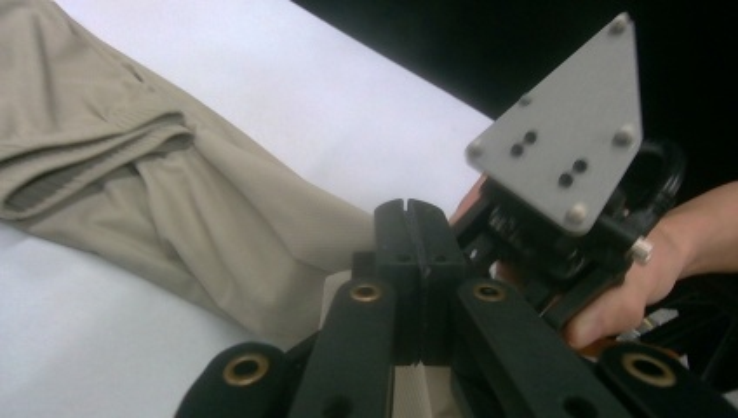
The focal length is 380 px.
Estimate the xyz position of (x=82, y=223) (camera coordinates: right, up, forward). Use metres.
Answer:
(-0.168, -0.008, 0.220)

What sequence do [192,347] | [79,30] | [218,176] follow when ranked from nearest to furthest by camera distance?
[192,347] → [218,176] → [79,30]

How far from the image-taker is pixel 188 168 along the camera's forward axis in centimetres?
27.3

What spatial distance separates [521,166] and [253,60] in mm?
365

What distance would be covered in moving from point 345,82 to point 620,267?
1.221 feet

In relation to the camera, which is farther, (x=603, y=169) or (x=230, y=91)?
(x=230, y=91)

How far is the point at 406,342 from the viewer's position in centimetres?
8.3

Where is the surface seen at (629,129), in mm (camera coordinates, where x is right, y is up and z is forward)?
(85, 26, 122)

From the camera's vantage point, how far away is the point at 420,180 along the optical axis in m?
0.377

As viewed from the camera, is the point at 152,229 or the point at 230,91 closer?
the point at 152,229

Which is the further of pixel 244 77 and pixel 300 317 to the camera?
pixel 244 77

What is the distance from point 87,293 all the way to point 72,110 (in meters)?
0.156

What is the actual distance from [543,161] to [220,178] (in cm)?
21.6

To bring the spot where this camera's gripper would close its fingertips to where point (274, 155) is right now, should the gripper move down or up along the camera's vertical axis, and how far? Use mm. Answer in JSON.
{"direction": "up", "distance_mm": 53}

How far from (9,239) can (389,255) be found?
230 millimetres

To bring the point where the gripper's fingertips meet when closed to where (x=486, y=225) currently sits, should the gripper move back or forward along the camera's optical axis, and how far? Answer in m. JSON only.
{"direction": "forward", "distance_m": 0.072}

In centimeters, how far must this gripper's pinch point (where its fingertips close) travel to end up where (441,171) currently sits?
30.1

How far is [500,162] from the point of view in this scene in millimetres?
136

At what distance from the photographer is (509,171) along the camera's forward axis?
0.444ft

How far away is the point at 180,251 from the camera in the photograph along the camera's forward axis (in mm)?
227

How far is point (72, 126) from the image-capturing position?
0.265 meters

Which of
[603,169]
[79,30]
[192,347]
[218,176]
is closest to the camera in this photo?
[603,169]

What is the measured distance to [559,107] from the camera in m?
0.131

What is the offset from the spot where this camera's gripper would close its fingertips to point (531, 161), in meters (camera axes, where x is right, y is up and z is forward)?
(0.048, 0.024, 0.019)

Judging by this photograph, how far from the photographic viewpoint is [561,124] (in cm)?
13.0

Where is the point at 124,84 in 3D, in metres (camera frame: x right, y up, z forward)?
(-0.204, 0.104, 0.312)

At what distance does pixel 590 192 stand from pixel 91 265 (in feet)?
0.812
